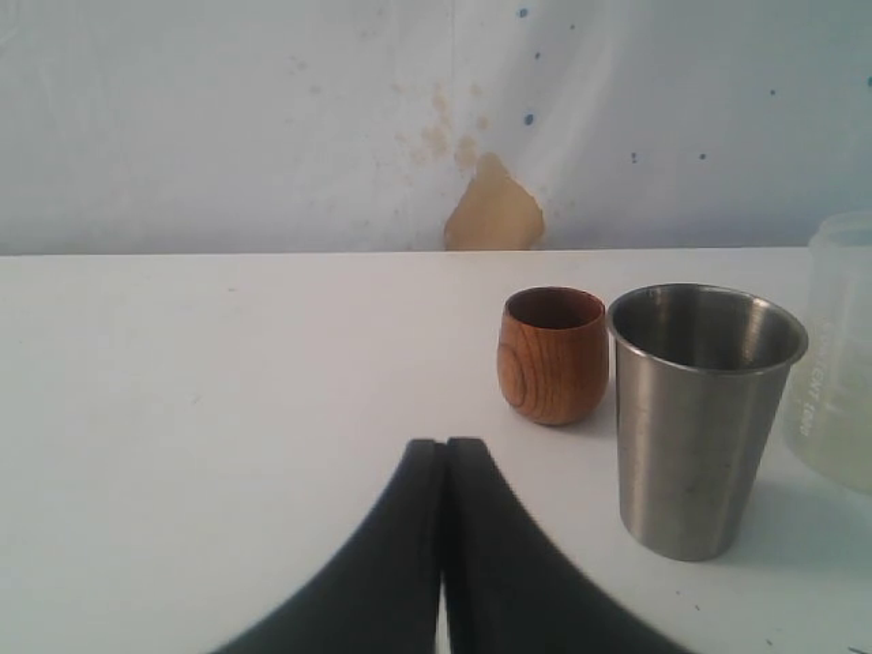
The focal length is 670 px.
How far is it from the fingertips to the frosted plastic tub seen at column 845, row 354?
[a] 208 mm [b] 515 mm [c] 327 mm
c
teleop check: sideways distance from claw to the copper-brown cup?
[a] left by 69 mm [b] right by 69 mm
b
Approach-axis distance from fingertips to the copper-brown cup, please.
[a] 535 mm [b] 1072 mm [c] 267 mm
c
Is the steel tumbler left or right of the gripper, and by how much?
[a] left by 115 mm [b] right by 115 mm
b
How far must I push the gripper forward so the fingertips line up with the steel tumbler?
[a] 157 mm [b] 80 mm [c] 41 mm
a
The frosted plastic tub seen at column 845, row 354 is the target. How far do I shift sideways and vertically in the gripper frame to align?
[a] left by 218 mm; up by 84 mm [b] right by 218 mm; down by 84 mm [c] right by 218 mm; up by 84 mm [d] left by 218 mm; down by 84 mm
b
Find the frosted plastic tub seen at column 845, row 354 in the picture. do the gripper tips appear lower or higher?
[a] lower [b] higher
a
